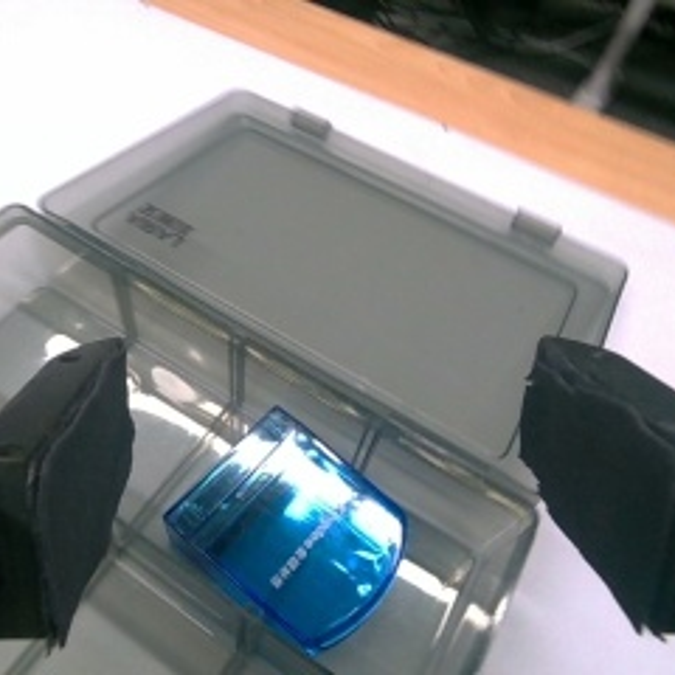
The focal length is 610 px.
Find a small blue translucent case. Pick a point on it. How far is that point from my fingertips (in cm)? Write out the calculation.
Where the fingertips would meet: pixel (325, 373), depth: about 11.2 cm
Small blue translucent case: pixel (288, 538), depth: about 17.1 cm
Ahead = object depth - fingertip depth = 17.1 - 11.2 = 5.9 cm
Right of the fingertips: about -0.6 cm
Down from the fingertips: about 5.0 cm
Distance = sqrt(ahead^2 + right^2 + down^2) = sqrt(5.9^2 + (-0.6)^2 + 5.0^2) = 7.8 cm
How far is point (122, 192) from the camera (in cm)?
27.7
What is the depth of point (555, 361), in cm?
8.9
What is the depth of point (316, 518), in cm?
17.5
